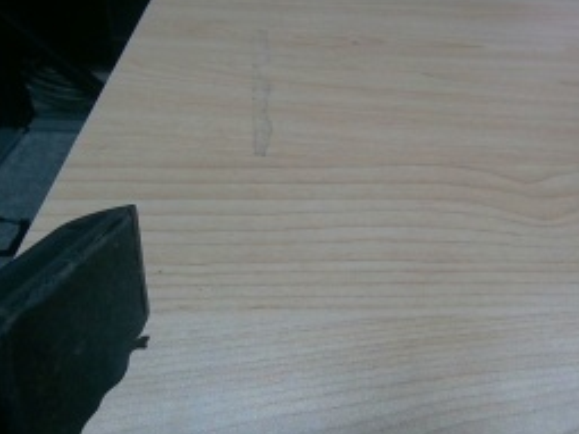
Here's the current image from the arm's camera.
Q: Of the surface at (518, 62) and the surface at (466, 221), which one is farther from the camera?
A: the surface at (518, 62)
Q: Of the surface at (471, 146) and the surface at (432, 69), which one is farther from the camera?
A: the surface at (432, 69)
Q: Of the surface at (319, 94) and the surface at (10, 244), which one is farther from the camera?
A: the surface at (10, 244)
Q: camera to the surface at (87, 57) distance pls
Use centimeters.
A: 138.7 cm
